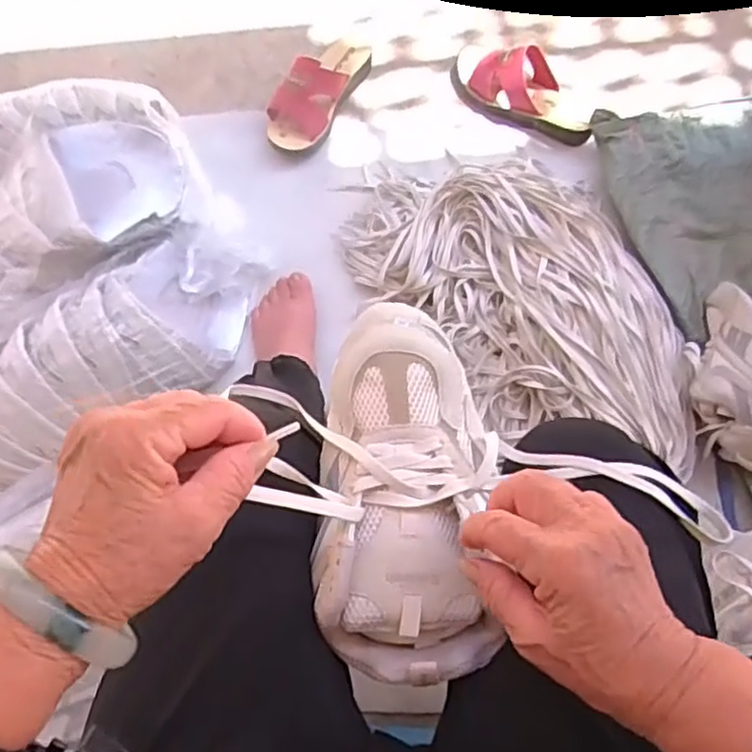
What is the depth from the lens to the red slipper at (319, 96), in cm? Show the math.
Opposite edges: (349, 41), (277, 148)
True span across the line of sight ≈ 18.8 cm
Span in the image = √((349 - 277)² + (148 - 41)²) = 129 px
Focal length ≈ 680 px
Depth = focal length · true span / span in the image = 680 · 18.8 / 129 = 99.1 cm
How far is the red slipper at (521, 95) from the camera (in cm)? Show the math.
Opposite edges: (450, 68), (589, 119)
True span across the line of sight ≈ 21.5 cm
Span in the image = √((589 - 450)² + (119 - 68)²) = 148 px
Depth = focal length · true span / span in the image = 680 · 21.5 / 148 = 98.8 cm
